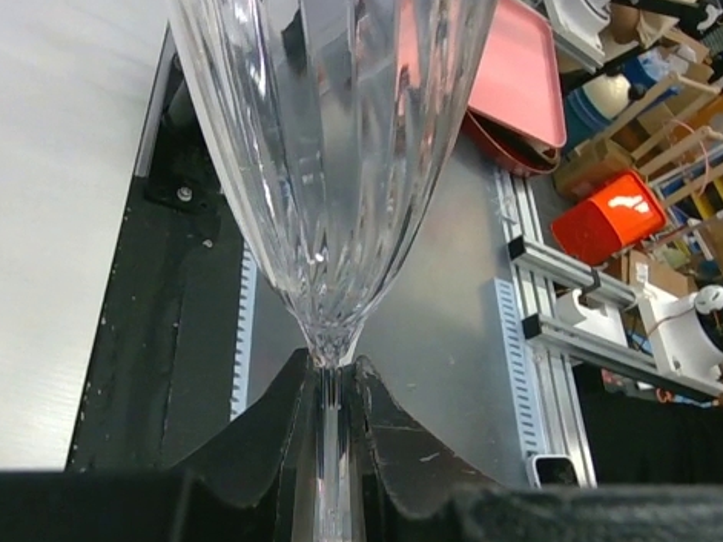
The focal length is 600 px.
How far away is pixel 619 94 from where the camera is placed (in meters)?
2.650

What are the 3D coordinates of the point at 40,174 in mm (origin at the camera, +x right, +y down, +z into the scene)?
(-265, -80, 482)

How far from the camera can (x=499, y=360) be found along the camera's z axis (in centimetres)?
72.3

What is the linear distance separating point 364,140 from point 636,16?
5.117 feet

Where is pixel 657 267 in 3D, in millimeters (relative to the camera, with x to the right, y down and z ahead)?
(1276, -11, 2654)

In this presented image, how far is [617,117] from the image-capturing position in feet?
9.370

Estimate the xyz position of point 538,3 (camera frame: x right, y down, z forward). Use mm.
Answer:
(383, -582, 1345)

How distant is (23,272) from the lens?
0.436 m

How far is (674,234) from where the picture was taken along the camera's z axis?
9.763ft

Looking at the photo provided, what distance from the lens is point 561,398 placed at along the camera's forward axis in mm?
760

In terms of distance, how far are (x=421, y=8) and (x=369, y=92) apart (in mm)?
15

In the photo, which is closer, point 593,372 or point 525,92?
point 593,372

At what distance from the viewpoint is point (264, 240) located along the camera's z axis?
0.108m

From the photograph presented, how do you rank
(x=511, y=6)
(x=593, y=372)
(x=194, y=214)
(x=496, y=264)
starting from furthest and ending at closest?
(x=511, y=6) → (x=593, y=372) → (x=496, y=264) → (x=194, y=214)

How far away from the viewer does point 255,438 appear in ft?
0.294

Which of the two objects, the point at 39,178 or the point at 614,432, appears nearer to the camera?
the point at 39,178

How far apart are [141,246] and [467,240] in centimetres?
44.0

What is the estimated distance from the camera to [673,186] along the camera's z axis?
11.007ft

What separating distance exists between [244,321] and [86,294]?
136mm

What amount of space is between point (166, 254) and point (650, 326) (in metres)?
0.769

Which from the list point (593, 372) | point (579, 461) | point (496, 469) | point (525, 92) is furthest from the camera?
point (525, 92)

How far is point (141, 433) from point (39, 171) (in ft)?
0.768

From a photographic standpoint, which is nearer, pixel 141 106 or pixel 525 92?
pixel 141 106
